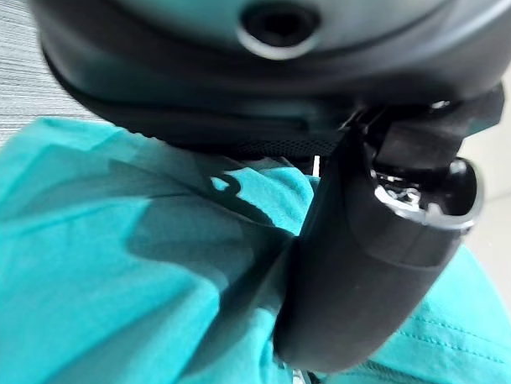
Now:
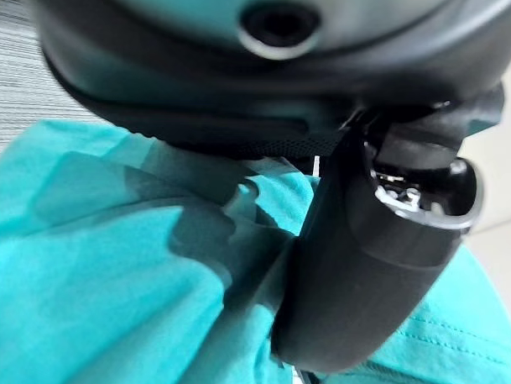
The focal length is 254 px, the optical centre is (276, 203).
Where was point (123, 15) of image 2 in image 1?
on the gripper
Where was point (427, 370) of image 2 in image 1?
moved
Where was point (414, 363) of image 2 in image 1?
moved
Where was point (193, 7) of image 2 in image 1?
on the gripper
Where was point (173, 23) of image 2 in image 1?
on the gripper
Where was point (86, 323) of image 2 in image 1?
moved
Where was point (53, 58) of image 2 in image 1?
on the gripper
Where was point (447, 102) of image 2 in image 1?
on the gripper
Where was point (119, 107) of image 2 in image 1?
on the gripper
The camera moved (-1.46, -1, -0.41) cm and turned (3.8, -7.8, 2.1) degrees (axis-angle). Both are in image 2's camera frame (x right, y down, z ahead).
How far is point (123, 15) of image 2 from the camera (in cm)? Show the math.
Match in image 1: it moves with the camera, so can't triangulate
Estimated depth ≈ 3.9 cm
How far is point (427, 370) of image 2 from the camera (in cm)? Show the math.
Match in image 1: it moved, so can't triangulate
Estimated depth ≈ 8.0 cm
